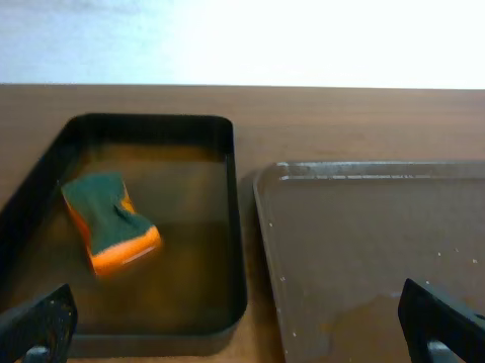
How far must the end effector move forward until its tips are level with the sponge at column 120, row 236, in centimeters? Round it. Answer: 14 cm
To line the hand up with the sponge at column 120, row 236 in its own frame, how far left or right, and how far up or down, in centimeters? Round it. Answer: left 9 cm; down 8 cm
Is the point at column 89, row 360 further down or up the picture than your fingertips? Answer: down
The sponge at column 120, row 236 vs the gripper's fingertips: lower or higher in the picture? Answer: higher
